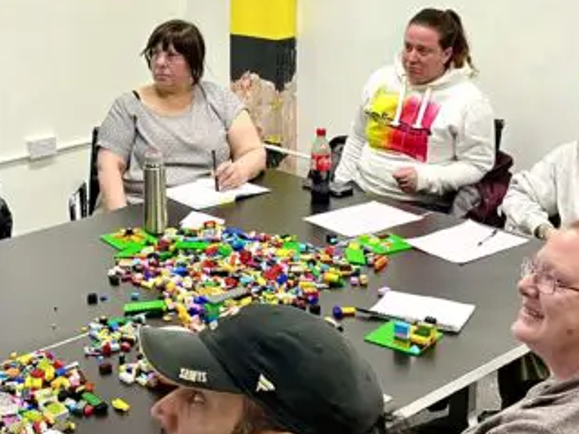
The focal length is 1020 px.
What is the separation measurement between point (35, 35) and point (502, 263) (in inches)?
111

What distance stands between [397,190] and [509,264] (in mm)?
1159

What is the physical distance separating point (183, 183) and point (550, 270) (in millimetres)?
2065

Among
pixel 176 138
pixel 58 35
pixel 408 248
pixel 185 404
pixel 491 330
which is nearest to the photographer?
pixel 185 404

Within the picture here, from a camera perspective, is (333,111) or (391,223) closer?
(391,223)

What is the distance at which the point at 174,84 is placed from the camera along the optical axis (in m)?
3.79

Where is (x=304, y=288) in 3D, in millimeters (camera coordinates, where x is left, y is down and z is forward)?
(-37, 180, 2590)

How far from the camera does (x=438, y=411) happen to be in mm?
3345

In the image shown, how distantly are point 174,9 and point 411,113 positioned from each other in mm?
1978

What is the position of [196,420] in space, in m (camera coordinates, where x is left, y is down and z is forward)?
(0.11, 0.23, 1.16)

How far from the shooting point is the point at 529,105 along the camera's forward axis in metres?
4.48

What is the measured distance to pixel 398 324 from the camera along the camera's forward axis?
94.8 inches

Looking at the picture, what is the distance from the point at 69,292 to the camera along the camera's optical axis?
260cm

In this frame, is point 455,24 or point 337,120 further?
point 337,120

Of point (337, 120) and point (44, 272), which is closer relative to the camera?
point (44, 272)

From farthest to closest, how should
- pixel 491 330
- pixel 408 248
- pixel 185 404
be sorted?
pixel 408 248 > pixel 491 330 > pixel 185 404

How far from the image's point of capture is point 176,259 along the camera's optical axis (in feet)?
9.14

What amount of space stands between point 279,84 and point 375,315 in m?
2.86

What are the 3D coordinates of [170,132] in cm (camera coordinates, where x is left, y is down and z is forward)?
(44, -31, 377)

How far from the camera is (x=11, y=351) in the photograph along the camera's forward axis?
223 cm

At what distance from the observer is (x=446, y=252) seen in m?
2.99

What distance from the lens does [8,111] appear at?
15.8 ft

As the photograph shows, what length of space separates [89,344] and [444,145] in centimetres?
208
